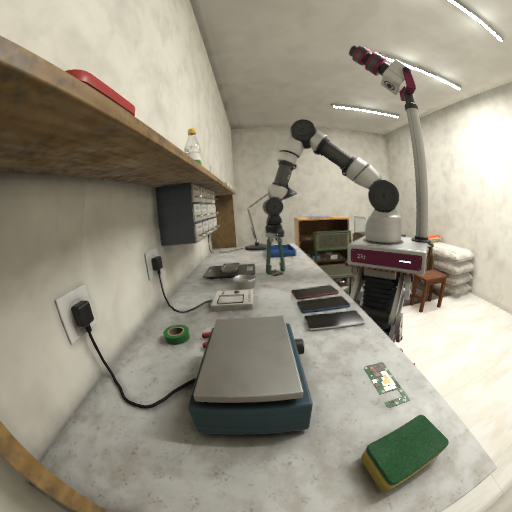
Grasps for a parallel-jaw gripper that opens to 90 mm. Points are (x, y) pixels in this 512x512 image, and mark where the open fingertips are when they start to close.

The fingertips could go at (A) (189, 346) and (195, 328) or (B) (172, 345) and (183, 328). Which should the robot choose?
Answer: B

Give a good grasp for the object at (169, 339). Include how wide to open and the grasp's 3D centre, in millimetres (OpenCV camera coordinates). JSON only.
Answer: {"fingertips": [[160, 339], [194, 332]], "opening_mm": 83, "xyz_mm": [-185, 190, 476]}

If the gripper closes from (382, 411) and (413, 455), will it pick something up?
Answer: No

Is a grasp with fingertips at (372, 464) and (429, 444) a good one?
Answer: No

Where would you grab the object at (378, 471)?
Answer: [[385, 433], [421, 478]]

